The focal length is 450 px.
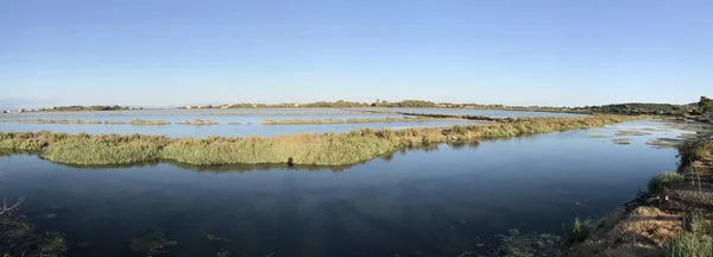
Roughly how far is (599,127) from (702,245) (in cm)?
6292

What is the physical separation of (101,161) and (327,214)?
59.1 feet

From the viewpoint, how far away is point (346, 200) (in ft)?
57.1

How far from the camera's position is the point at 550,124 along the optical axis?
60.4 m

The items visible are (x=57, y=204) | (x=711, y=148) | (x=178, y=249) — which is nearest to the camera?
(x=178, y=249)

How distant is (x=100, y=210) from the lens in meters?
16.0

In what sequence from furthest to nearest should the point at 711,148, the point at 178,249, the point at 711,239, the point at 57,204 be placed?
1. the point at 711,148
2. the point at 57,204
3. the point at 178,249
4. the point at 711,239

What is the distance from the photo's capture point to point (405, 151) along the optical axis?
32812 mm

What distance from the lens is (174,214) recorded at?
1533 centimetres

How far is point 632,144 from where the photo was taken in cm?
3847

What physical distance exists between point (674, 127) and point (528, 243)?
61876 mm

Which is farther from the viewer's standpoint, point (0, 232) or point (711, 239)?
point (0, 232)

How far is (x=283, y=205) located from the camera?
1670 centimetres

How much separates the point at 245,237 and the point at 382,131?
89.1ft

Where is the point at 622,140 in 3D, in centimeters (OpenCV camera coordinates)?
(2442, 115, 4162)

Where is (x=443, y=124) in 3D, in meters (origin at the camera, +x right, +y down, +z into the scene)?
(12.17, -0.58, 63.06)

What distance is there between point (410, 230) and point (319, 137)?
19.5m

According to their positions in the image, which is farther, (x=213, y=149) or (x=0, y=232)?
(x=213, y=149)

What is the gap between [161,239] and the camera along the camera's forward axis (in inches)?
496

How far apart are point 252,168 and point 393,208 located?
11115 millimetres

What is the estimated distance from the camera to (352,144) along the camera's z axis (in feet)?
99.8

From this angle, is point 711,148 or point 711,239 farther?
point 711,148

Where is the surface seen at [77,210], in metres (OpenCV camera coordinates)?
(-9.83, 2.87, 15.96)
